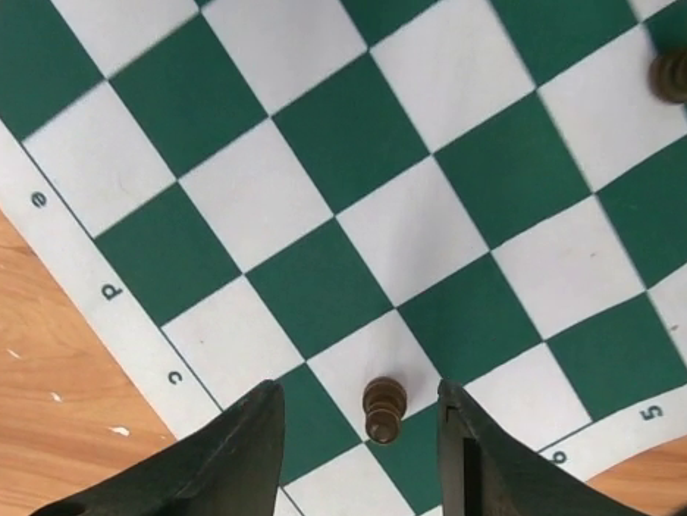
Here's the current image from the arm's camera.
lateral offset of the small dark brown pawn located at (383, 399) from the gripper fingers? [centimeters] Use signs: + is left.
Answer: -0.6
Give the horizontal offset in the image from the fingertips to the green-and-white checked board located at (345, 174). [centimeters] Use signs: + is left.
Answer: +0.7
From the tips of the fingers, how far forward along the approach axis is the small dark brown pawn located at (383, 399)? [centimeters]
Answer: 3.5
